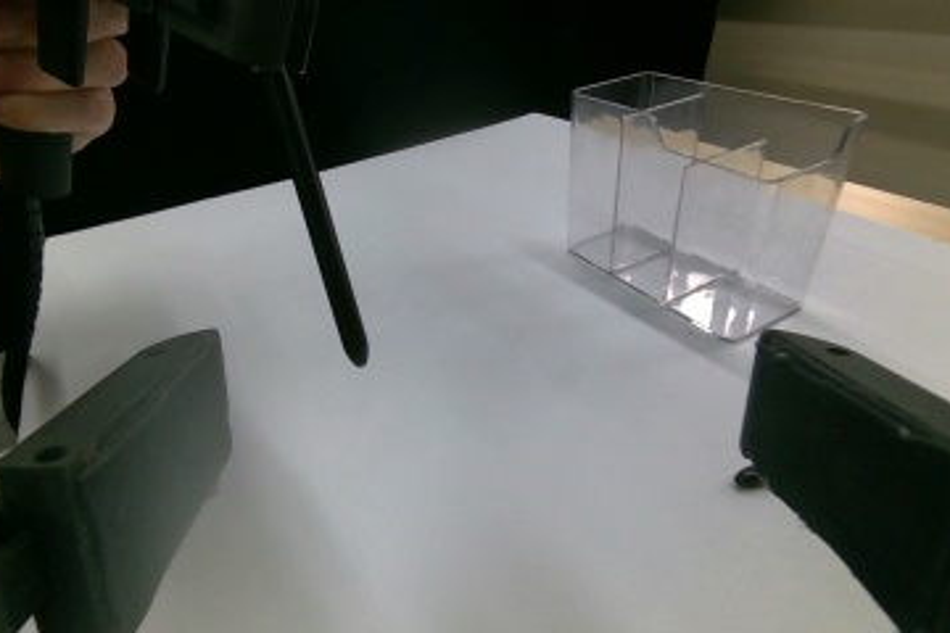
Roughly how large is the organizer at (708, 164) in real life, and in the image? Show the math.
Real size ~ 13.1 cm
Opposite edges: (570, 183), (827, 231)
Size in the image = sqrt((827 - 570)**2 + (231 - 183)**2) = 261 px
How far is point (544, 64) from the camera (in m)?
1.03
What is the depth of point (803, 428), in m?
0.08
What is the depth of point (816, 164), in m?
0.24
